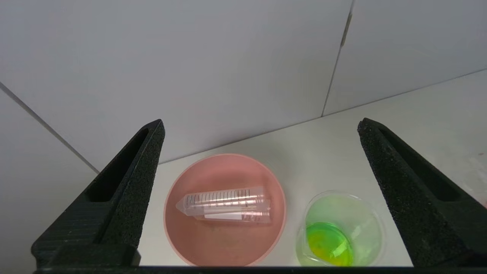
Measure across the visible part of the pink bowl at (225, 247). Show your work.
True size ≈ 14.8 cm
Opposite edges: (164, 209), (285, 209)
Apparent size = 285 − 164 = 121 px
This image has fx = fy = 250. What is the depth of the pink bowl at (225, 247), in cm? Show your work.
Distance from the camera = focal length × true size / apparent size = 250 × 14.8 / 121 = 30.6 cm
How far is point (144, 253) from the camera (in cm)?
34.8
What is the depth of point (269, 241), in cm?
28.8
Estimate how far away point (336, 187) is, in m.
0.383
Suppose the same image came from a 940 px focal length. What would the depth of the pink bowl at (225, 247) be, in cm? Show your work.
Distance from the camera = focal length × true size / apparent size = 940 × 14.8 / 121 = 115.0 cm
